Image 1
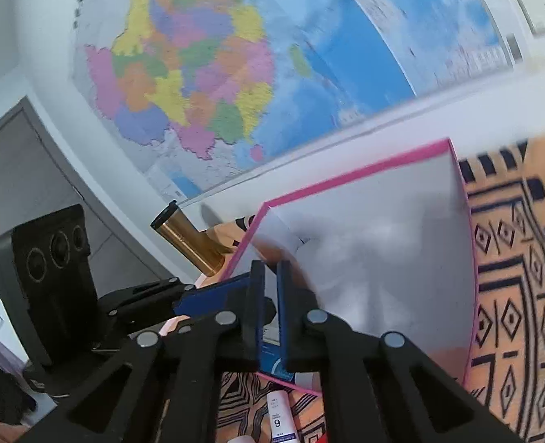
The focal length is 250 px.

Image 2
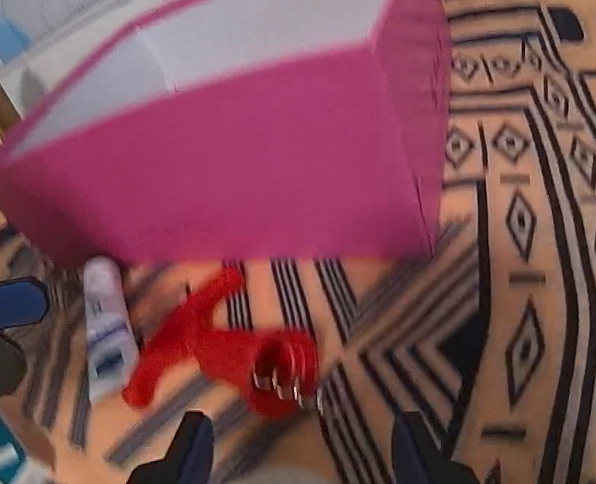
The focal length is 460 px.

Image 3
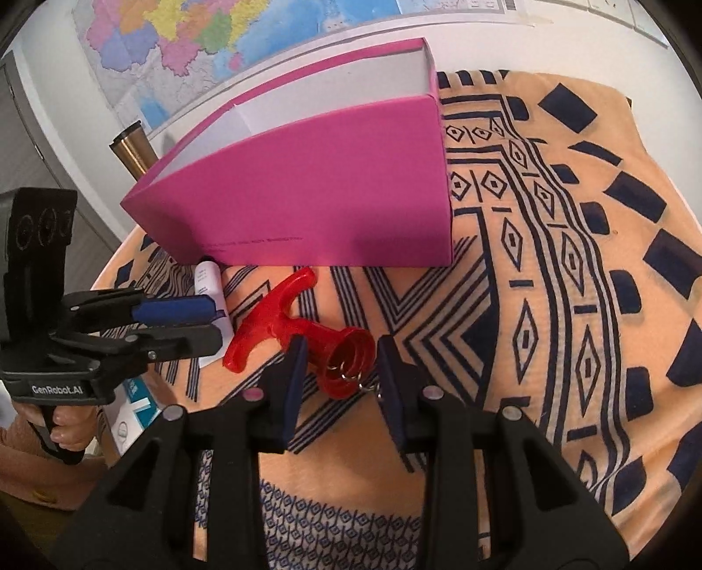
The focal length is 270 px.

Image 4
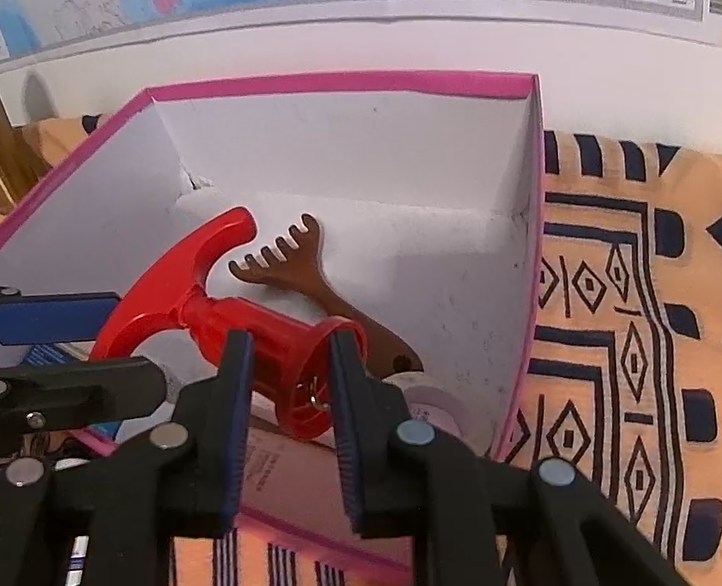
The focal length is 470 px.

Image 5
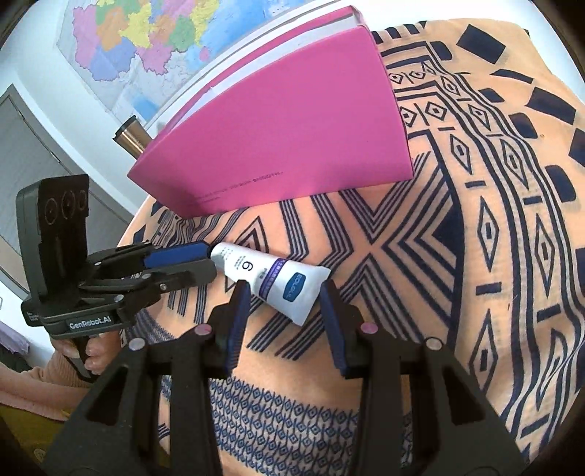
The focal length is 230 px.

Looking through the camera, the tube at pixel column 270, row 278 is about 13.7 centimeters away.
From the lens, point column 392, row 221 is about 12.7 centimeters away.
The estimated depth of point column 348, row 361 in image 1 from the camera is 6.5 centimeters.
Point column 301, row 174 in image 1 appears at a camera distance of 41.4 centimeters.
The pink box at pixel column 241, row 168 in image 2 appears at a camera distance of 19.5 centimeters.
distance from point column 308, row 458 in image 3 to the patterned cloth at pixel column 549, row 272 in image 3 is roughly 17.0 centimeters
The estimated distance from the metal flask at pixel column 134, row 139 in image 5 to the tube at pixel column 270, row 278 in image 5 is 54.8 centimeters.
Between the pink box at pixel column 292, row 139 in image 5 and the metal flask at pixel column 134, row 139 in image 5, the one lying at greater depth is the metal flask.
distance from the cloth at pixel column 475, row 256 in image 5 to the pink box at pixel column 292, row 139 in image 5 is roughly 13.0 centimeters
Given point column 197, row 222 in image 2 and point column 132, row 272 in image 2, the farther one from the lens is point column 132, row 272 in image 2.
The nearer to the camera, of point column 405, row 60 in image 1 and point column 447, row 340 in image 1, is point column 447, row 340 in image 1.
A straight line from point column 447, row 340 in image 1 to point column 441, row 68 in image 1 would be 27.4 centimeters long.
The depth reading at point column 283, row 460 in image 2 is 15.8 centimeters.
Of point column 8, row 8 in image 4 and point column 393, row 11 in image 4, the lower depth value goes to point column 393, row 11 in image 4.
